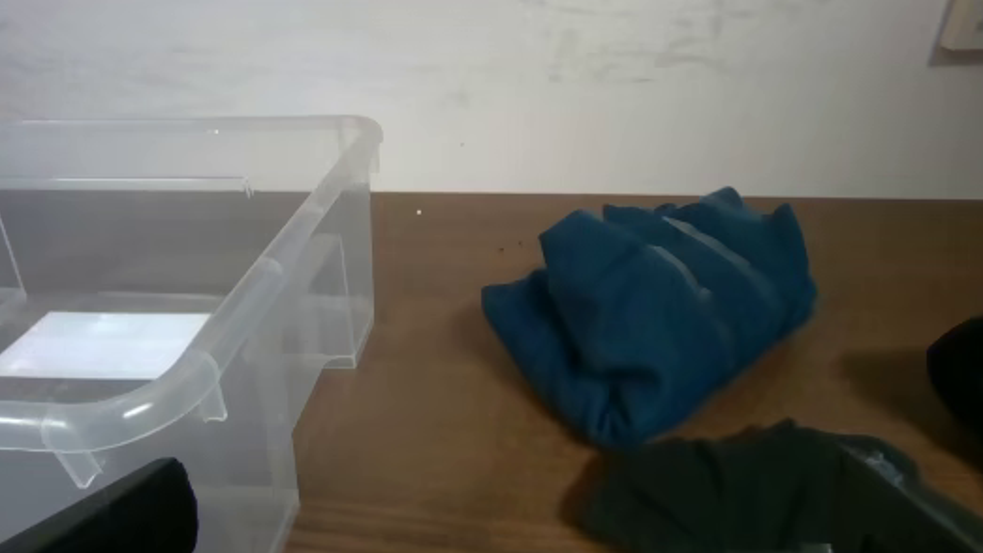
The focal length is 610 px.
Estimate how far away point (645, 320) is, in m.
0.294
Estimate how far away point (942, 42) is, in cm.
51.4
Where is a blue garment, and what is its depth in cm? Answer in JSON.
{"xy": [670, 290], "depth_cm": 30.4}
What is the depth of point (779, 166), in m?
0.584
